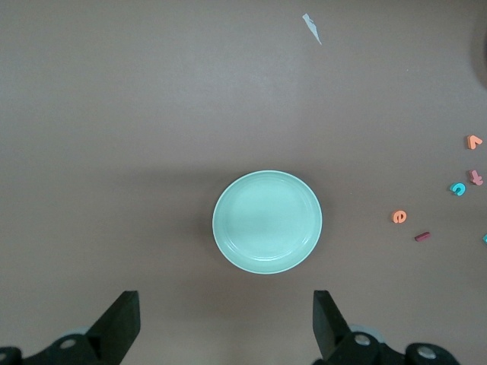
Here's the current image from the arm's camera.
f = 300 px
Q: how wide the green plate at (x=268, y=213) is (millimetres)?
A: Approx. 195 mm.
